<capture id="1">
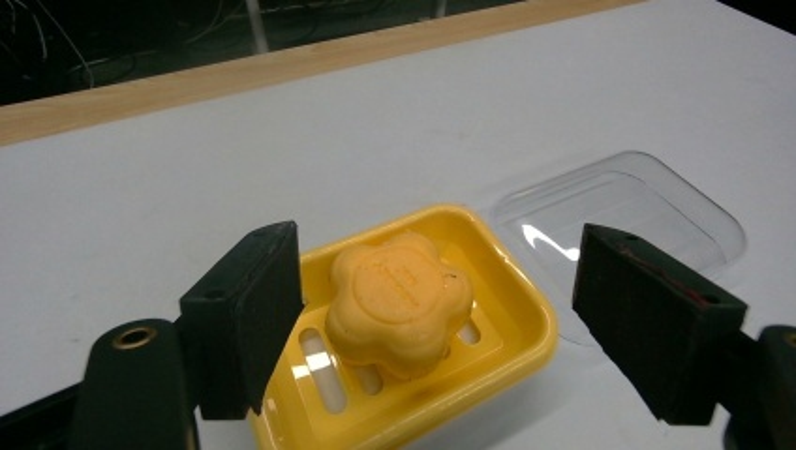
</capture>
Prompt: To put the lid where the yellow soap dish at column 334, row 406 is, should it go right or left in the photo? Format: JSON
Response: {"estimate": "left"}

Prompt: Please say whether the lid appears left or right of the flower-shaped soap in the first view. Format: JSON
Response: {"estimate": "right"}

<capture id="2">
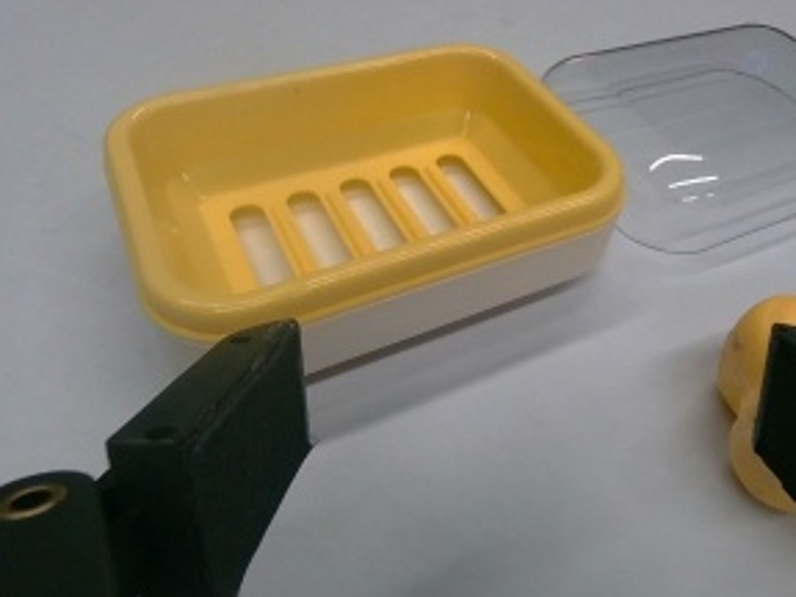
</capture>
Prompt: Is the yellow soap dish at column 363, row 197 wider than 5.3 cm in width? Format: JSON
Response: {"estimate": true}

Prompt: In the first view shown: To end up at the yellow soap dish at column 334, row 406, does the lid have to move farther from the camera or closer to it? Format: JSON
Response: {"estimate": "closer"}

